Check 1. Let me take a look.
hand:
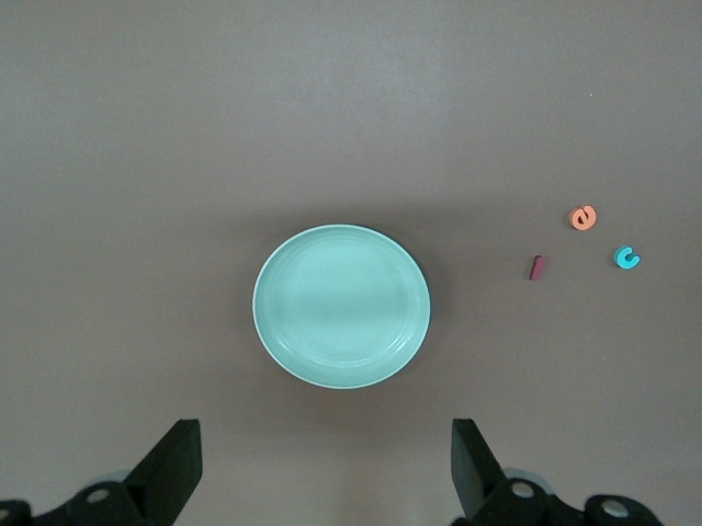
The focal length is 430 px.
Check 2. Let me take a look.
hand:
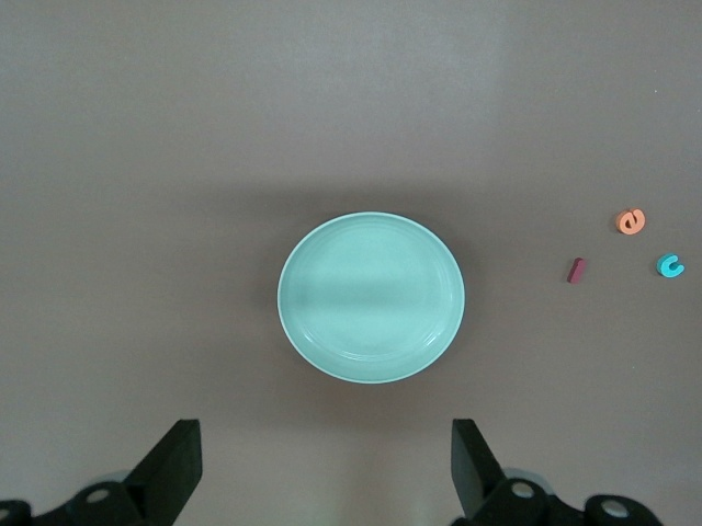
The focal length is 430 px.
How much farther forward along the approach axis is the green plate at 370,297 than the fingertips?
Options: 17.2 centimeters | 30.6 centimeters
30.6 centimeters

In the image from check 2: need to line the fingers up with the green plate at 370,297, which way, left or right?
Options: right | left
right

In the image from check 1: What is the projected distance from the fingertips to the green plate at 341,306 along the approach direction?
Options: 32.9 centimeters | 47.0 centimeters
32.9 centimeters

